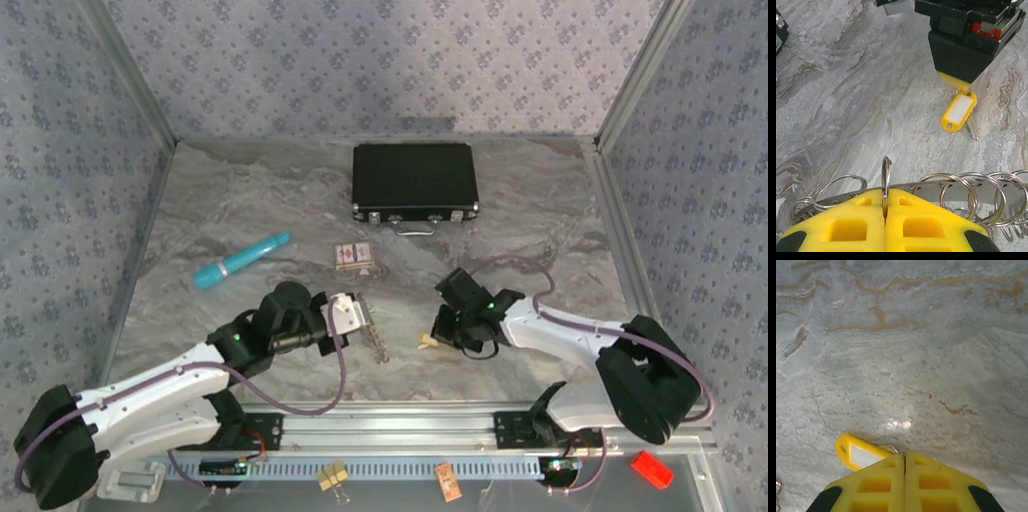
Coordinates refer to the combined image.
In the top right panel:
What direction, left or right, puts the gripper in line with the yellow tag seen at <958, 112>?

right

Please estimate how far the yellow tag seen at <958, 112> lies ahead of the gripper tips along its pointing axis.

154 mm

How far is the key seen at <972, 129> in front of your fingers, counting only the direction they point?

147 mm

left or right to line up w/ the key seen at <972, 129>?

right

